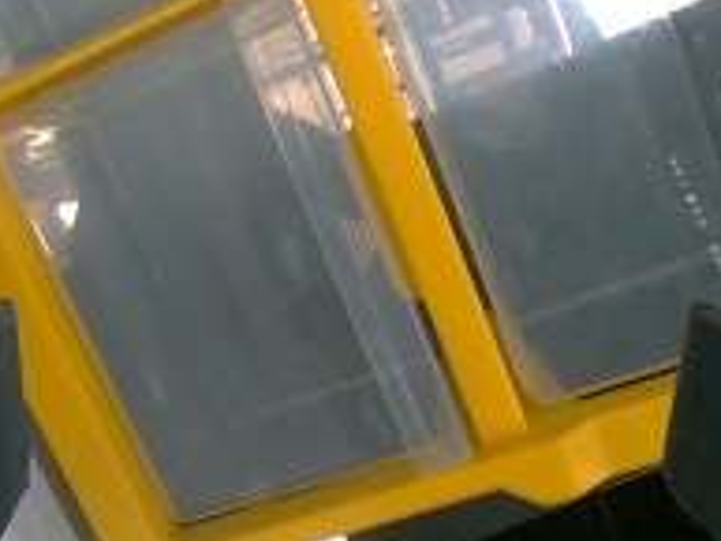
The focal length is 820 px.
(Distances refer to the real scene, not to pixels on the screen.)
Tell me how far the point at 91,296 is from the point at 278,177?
0.181 feet

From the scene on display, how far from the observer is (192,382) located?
19.8cm

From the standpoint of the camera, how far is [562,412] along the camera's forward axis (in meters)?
0.197

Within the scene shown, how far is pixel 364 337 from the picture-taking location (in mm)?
183

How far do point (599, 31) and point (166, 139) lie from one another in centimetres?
9.8

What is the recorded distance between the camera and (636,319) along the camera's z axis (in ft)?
0.634

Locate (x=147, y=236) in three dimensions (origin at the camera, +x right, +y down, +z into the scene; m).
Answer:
(-0.051, -0.008, 0.190)

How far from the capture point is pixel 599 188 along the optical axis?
188 millimetres

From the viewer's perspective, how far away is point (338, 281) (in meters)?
0.181

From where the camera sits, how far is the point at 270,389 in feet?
0.645

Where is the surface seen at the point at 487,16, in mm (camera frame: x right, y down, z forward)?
(27, -55, 181)

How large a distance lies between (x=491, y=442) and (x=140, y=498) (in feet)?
0.287

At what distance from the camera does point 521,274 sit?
0.629 feet

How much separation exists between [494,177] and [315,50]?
0.049m

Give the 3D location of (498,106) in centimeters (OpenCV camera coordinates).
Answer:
(3.0, -3.6, 18.5)

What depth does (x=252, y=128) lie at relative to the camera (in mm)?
184

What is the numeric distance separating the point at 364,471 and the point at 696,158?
0.340 ft

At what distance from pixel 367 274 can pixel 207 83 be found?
56mm
